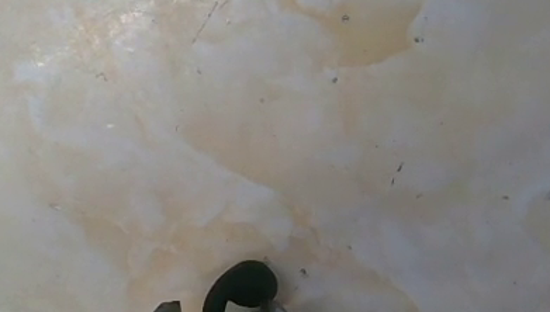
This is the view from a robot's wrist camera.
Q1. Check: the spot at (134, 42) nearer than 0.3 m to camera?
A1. Yes

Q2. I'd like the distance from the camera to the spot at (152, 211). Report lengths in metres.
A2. 0.158

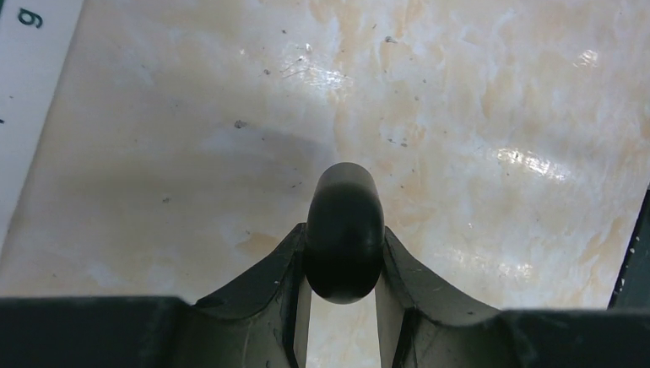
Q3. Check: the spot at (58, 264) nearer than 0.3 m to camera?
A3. Yes

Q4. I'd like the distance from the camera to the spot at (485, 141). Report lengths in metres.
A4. 0.208

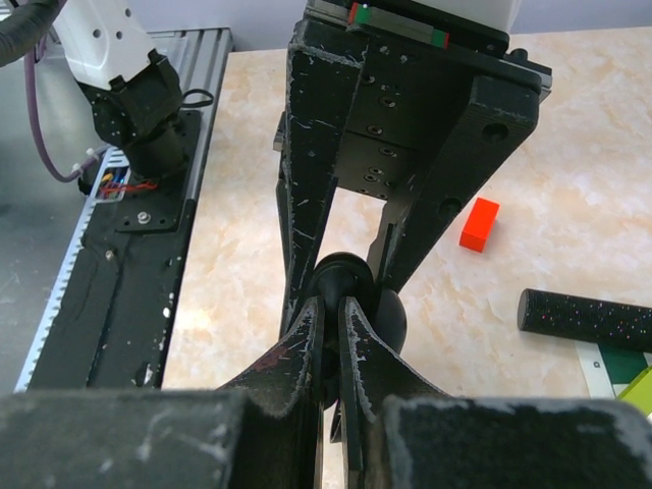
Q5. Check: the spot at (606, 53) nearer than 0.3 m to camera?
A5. No

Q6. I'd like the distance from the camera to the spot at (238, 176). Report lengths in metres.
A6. 0.539

